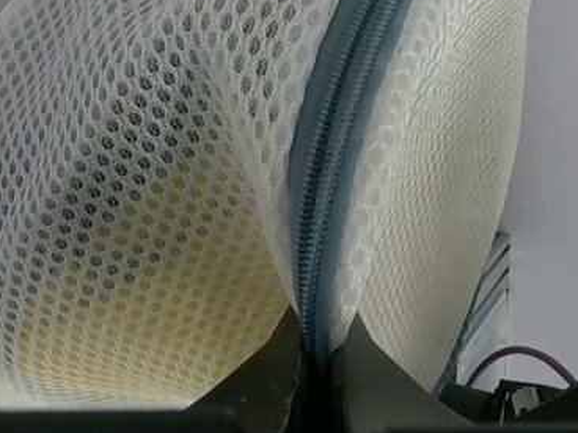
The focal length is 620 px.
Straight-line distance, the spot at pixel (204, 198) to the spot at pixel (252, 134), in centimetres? about 2.5 cm
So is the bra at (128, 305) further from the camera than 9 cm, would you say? yes
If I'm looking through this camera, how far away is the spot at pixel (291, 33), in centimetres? about 10.9 cm
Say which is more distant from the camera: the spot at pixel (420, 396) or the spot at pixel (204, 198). the spot at pixel (204, 198)
